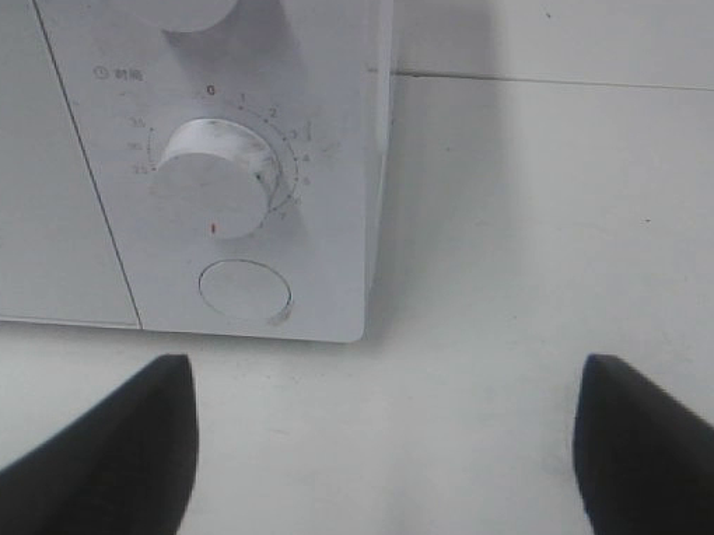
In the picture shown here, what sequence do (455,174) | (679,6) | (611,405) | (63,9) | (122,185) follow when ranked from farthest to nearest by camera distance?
(679,6)
(455,174)
(122,185)
(63,9)
(611,405)

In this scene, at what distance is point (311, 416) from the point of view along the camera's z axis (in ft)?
0.949

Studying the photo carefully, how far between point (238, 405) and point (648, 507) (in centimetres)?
21.7

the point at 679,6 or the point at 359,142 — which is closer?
the point at 359,142

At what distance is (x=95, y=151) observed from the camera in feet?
0.762

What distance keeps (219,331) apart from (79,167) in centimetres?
9.0

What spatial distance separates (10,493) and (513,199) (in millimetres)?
342

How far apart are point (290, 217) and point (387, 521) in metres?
0.114

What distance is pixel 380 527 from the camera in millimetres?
257

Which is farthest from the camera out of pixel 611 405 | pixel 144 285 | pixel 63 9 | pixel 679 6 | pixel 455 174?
pixel 679 6

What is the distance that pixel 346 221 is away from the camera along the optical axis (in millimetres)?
244

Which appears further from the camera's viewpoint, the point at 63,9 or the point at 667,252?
the point at 667,252

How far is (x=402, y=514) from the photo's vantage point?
0.260 meters

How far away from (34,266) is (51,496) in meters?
0.221

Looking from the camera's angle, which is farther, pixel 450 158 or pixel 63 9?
pixel 450 158

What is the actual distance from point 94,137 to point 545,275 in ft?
0.722

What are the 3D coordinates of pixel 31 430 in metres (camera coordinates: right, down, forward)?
(-0.127, 0.063, 0.285)

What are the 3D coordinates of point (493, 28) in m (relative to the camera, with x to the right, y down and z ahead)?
(0.107, -0.188, 0.537)

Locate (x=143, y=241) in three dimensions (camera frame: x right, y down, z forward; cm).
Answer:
(-7.8, -1.0, 26.0)

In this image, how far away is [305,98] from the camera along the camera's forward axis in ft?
0.686

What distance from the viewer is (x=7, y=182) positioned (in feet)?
0.808

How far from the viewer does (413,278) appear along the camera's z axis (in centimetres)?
34.5

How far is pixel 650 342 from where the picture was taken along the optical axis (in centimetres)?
31.8
